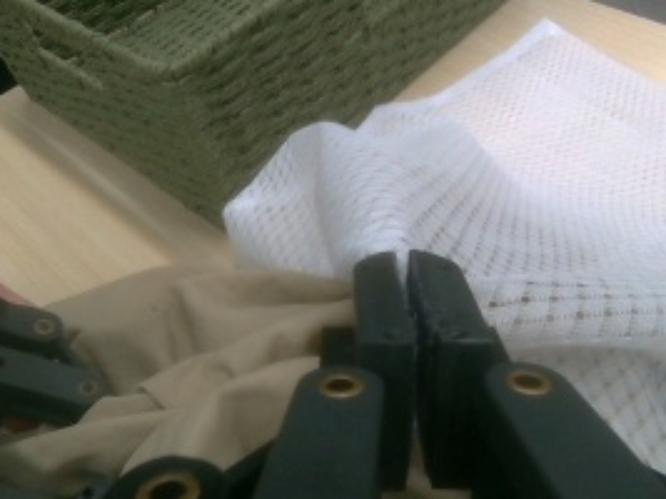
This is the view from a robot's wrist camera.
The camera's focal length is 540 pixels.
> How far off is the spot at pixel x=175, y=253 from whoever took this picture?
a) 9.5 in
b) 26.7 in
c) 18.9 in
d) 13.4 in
d
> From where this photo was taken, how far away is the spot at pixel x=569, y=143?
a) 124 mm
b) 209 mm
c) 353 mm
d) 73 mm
c
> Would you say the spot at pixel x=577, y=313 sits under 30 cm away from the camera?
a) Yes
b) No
a
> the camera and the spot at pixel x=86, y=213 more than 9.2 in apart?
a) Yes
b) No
a
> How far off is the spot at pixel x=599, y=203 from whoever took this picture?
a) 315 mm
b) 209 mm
a
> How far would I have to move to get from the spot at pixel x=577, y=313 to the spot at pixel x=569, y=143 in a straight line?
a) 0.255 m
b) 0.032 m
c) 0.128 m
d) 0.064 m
a
